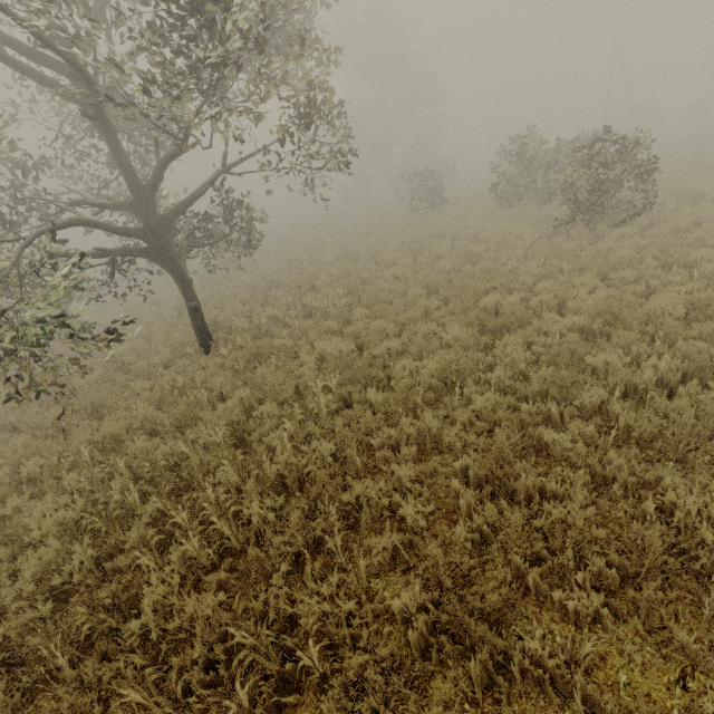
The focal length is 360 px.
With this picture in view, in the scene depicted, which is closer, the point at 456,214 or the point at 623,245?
the point at 623,245

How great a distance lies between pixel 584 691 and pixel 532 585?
0.79 meters

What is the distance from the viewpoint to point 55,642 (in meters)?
3.54

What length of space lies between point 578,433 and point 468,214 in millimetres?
17438

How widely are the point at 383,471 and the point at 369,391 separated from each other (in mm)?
1530

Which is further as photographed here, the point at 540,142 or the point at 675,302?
the point at 540,142

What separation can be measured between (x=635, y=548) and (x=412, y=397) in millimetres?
3278

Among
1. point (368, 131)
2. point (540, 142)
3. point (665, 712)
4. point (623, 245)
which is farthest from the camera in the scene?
point (368, 131)

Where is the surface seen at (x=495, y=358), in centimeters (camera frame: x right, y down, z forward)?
(257, 3, 661)

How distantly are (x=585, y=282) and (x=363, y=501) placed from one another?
7.43 m

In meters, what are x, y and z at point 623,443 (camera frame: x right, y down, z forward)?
(3.39, 1.10, 4.55)

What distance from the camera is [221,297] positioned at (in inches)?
595

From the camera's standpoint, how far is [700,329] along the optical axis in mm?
6035

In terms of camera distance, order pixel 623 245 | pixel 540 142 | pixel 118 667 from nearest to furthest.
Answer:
pixel 118 667, pixel 623 245, pixel 540 142

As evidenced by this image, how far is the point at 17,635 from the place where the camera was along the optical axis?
385cm

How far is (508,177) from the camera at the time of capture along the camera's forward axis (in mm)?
17766

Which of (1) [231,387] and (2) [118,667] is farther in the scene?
(1) [231,387]

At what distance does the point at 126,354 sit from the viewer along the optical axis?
12148mm

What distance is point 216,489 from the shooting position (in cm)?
488

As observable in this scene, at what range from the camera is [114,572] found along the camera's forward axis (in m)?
4.57

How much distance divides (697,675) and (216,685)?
12.8ft

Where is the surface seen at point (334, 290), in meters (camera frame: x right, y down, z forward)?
(-0.78, -2.28, 12.24)

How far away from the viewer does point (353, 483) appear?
14.3 ft
